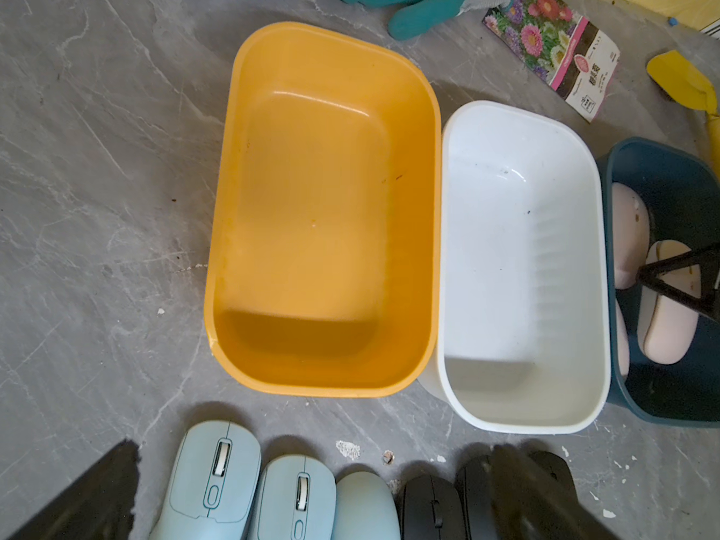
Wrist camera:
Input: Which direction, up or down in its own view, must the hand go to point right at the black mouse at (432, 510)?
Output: down
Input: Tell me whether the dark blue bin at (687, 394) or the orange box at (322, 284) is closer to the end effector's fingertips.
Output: the orange box
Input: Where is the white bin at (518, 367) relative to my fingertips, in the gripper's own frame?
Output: right 7.9 in, down 6.0 in, forward 7.9 in
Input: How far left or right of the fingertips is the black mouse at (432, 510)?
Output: right 3.9 in
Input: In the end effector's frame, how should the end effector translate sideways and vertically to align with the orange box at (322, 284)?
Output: right 0.5 in, down 2.6 in
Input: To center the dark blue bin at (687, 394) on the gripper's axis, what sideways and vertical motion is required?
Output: right 14.4 in, down 7.0 in
